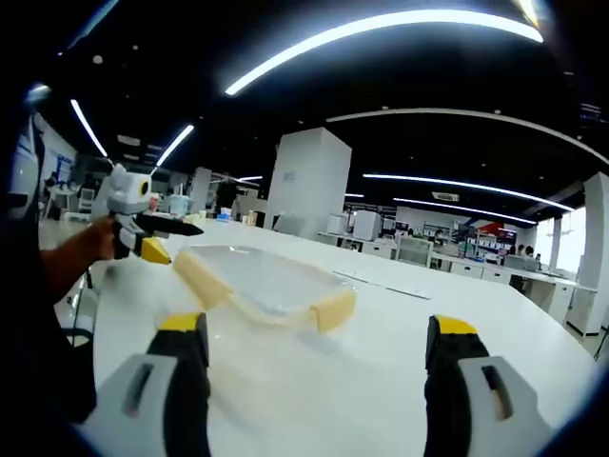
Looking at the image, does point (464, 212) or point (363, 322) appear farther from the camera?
point (464, 212)

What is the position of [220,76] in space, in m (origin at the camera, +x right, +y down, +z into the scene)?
(-1.425, -2.331, 2.084)

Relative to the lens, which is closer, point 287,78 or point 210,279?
point 210,279

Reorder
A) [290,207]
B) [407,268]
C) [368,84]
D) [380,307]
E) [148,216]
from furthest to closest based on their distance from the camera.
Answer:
[290,207] > [368,84] > [407,268] > [380,307] > [148,216]

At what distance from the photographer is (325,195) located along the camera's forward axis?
3524 millimetres

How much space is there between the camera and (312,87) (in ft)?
7.564

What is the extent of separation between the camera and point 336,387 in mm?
135

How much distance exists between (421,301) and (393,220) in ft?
19.516

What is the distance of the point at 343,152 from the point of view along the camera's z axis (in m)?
3.801

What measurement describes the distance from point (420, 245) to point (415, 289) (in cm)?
190.4

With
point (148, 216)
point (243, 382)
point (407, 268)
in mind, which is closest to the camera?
point (243, 382)

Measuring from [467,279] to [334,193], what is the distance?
10.457 feet

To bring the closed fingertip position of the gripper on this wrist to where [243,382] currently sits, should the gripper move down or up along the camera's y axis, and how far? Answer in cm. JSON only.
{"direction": "down", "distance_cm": 6.8}

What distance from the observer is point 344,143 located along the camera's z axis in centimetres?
382.4

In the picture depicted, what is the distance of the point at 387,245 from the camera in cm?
244.9

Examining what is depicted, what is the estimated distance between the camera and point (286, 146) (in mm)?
3690

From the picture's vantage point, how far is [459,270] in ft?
5.910

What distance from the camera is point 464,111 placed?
5.678ft

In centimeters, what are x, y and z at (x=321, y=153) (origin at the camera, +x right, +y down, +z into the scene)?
(10.6, -134.7, 329.2)

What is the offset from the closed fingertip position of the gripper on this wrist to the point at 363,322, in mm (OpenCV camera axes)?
(63, 83, 151)

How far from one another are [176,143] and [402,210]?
23.753 feet

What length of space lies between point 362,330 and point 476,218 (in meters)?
6.938

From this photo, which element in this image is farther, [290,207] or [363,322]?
[290,207]

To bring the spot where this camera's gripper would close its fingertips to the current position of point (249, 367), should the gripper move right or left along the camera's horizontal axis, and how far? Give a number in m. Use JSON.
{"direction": "left", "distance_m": 0.070}

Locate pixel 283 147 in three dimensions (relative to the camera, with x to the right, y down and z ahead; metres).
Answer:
(-0.641, -1.696, 3.744)

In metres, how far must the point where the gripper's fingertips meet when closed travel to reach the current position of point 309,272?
0.100

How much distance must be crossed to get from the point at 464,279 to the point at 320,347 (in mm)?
860
